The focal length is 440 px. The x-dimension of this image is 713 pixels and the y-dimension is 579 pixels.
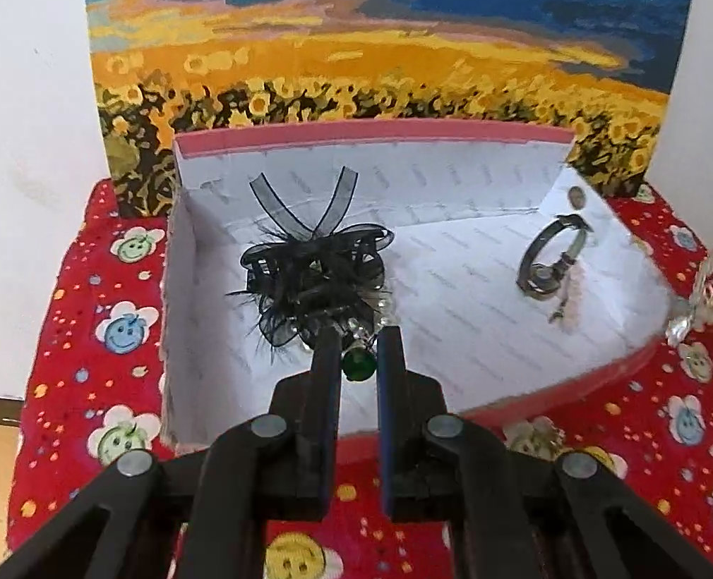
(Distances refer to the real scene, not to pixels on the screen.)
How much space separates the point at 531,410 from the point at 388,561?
102 millimetres

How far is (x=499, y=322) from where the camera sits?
259mm

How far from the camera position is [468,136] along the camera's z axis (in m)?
0.26

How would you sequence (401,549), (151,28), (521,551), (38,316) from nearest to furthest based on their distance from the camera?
(521,551)
(401,549)
(151,28)
(38,316)

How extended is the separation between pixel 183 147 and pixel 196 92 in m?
0.06

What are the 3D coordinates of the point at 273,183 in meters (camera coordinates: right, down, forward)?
(-0.052, -0.065, 0.260)

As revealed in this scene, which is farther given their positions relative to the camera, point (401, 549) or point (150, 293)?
point (150, 293)

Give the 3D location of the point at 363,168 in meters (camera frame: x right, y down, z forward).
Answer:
(0.004, -0.077, 0.268)

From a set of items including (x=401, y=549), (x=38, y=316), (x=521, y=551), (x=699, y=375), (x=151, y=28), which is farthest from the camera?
(x=38, y=316)

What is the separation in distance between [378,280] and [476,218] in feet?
0.38

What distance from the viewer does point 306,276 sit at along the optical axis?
0.21 meters

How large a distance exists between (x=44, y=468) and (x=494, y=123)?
13.16 inches

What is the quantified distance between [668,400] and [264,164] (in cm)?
30.1

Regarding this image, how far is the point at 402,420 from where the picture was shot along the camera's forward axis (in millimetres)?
84

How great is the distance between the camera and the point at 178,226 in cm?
23.1

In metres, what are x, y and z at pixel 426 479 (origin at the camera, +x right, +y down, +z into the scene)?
(0.013, 0.035, 0.073)

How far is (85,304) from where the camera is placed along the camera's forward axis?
23.9cm

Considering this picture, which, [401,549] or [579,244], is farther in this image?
[579,244]

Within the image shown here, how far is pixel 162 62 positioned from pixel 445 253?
23.1 cm

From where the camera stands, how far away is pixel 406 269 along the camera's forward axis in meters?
0.28

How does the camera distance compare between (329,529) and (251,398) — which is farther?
(251,398)

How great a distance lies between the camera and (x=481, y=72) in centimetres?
27.3

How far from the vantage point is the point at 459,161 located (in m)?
0.28
